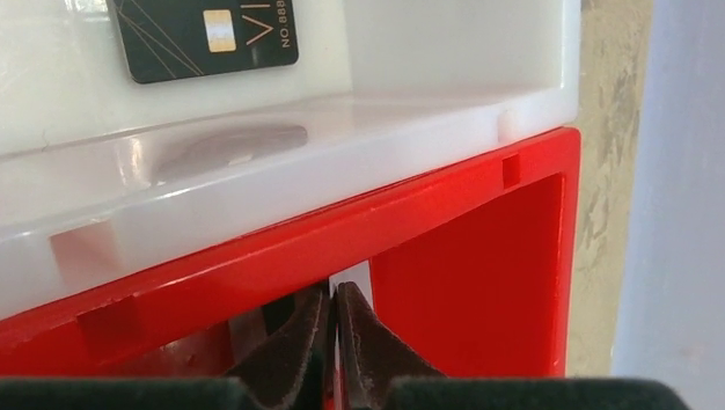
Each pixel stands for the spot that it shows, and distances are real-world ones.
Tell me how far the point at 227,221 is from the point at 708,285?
1.395ft

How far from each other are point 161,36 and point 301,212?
8.2 cm

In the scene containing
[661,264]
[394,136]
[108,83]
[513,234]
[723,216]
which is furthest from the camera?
[661,264]

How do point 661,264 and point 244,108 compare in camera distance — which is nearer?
point 244,108

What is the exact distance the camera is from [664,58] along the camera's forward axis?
379 mm

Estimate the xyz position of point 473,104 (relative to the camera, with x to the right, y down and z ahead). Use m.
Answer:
(0.024, -0.022, 0.114)

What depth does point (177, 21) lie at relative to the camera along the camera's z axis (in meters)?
0.134

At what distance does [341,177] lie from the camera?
84 millimetres

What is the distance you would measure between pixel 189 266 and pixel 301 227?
1.9 cm

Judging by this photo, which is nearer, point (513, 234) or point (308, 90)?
point (513, 234)

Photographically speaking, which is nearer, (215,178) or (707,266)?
(215,178)

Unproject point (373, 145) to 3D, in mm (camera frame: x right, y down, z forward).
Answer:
(2, -10, 89)

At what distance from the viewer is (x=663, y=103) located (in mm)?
386

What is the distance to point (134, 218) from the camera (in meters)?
0.061

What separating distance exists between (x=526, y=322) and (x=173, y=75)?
0.406 feet

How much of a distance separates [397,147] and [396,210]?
0.011 metres

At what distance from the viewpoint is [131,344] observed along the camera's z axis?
0.062 meters

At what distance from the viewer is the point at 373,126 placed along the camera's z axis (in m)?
0.098

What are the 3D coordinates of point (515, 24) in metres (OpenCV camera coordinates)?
(0.040, -0.047, 0.137)

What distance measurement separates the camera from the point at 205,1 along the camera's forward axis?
13.9 cm

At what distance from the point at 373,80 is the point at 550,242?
0.262ft

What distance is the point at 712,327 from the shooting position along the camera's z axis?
0.386m

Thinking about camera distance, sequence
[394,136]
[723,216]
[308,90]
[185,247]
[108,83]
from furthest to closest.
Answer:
[723,216] → [308,90] → [108,83] → [394,136] → [185,247]
